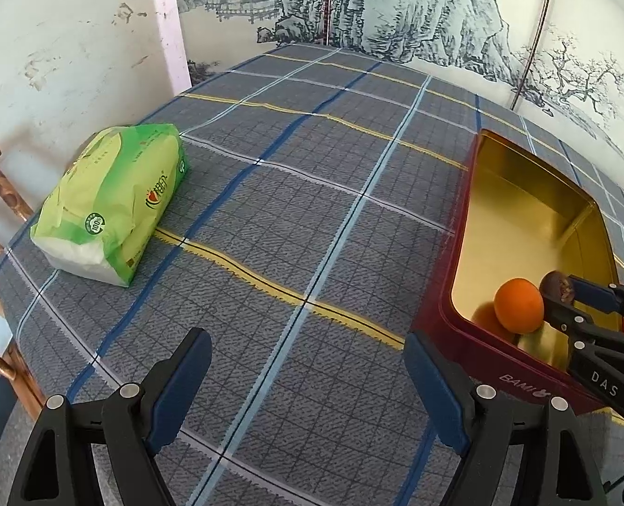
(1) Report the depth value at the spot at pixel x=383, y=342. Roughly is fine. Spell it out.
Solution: Sixteen centimetres.
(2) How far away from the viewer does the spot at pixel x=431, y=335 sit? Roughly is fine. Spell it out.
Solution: Fifteen centimetres.
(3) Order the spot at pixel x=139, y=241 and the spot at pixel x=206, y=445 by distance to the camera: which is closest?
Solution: The spot at pixel x=206, y=445.
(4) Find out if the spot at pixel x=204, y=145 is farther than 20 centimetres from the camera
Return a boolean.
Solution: True
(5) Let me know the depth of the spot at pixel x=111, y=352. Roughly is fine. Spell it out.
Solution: Fourteen centimetres.
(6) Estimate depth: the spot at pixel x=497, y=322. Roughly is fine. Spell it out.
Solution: Seventeen centimetres.
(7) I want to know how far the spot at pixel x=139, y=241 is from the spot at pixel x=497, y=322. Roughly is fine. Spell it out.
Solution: Twenty-six centimetres.
